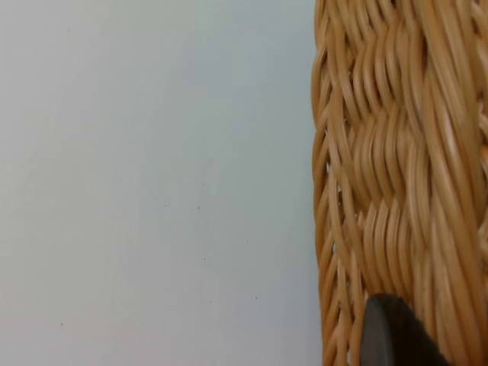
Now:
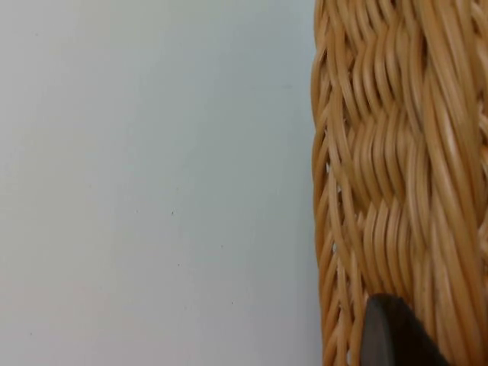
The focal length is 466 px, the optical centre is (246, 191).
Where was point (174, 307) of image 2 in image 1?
[202, 302]
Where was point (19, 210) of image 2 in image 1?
[53, 204]
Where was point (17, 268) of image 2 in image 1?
[51, 260]
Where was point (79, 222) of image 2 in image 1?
[110, 216]
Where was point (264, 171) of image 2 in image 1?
[290, 169]
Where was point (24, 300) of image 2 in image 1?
[56, 292]
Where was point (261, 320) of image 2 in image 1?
[286, 317]
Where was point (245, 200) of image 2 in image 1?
[272, 197]
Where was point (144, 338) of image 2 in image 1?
[172, 332]
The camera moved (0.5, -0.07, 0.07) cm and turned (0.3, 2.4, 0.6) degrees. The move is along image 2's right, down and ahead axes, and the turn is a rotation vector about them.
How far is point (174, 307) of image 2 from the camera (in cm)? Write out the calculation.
Same point in image 1: (202, 302)
Lens distortion: small
With the camera's turn undone = (202, 302) rotated by (-0.3, -2.4, -0.6) degrees = (183, 306)
Shift in x = 183 - 174 = 9 px, too small to triangulate
Depth ≈ 27.6 cm
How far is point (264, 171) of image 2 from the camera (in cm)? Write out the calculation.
Same point in image 1: (290, 169)
Lens distortion: small
With the camera's turn undone = (290, 169) rotated by (-0.3, -2.4, -0.6) degrees = (270, 171)
Shift in x = 270 - 264 = 6 px, too small to triangulate
Depth ≈ 32.9 cm
